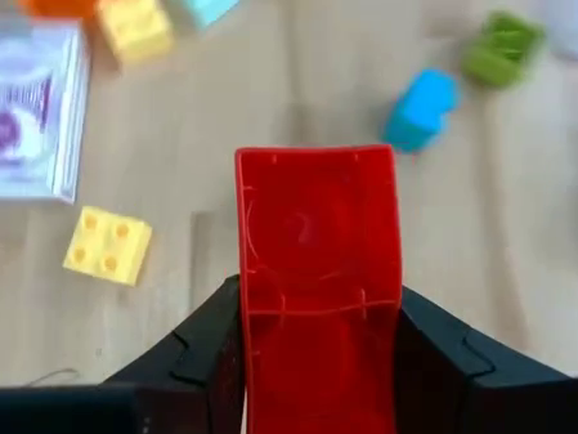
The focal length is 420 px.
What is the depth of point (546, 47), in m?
0.259
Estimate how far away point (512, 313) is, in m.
0.227
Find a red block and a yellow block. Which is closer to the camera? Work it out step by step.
Red block: pixel (319, 236), depth: about 8.4 cm
Yellow block: pixel (111, 237), depth: about 20.4 cm
Depths: 8.4 < 20.4
Closer: red block
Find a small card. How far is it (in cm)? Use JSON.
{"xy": [13, 95], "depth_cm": 21.6}
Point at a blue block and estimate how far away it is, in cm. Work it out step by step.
Position in the image: (428, 101)
Edges: (403, 149), (442, 72)
Apparent size = sqrt((442 - 403)^2 + (149 - 72)^2) = 86 px
Physical size: about 4.4 cm
Depth = focal length * physical size / apparent size = 420 * 4.4 / 86 = 21.5 cm
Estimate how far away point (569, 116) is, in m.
0.251
